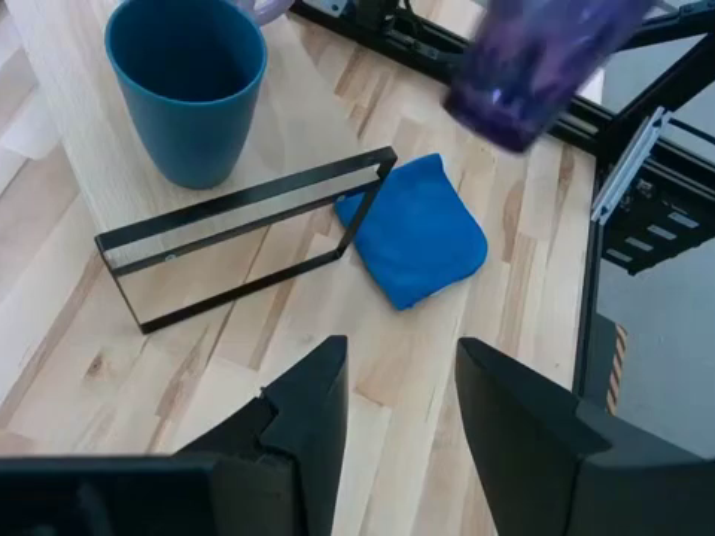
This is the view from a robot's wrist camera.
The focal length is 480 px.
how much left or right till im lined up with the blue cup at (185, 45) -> Looks like 4.4 inches left.
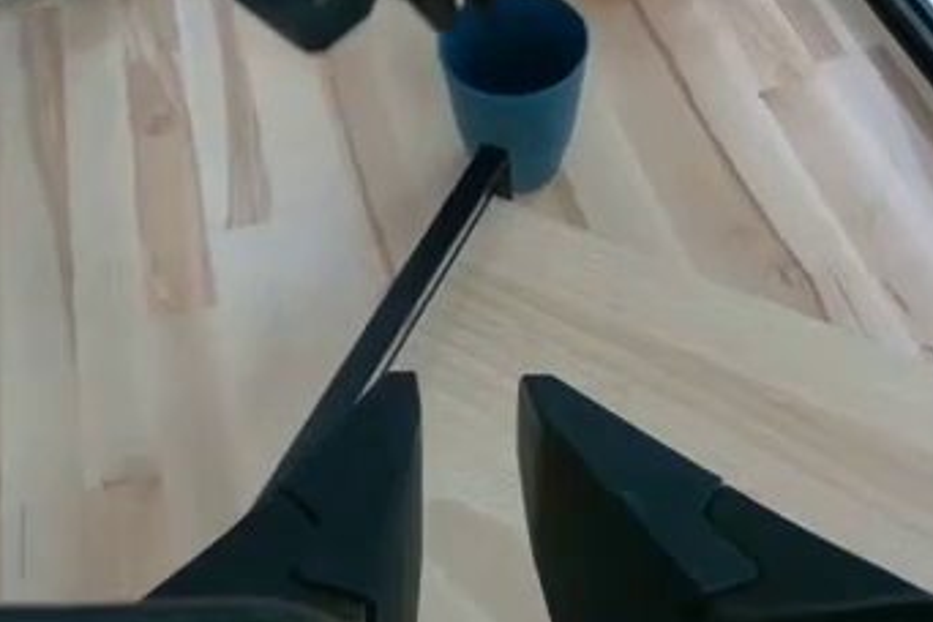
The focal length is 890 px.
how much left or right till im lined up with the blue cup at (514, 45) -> Looks like 1.9 inches right.
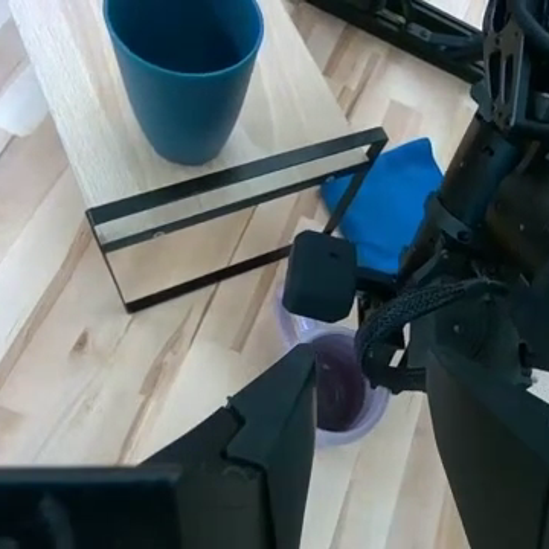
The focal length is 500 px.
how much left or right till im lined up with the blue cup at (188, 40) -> Looks like 3.8 inches left.
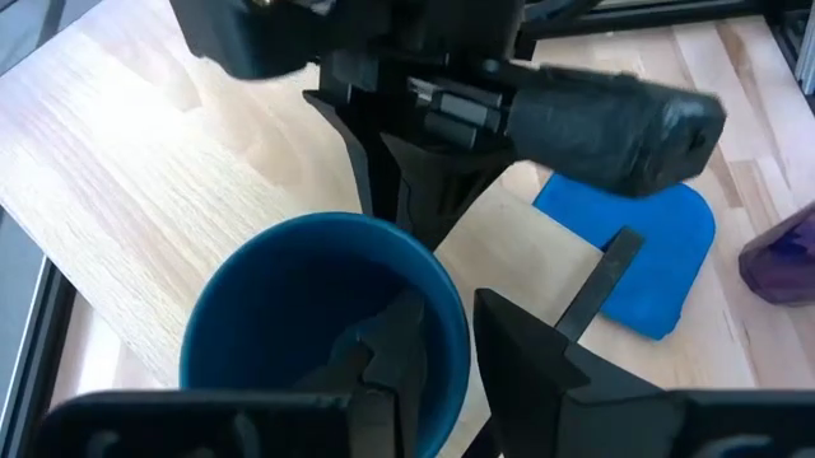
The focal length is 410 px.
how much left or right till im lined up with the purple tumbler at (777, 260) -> Looks like 10.6 inches right.
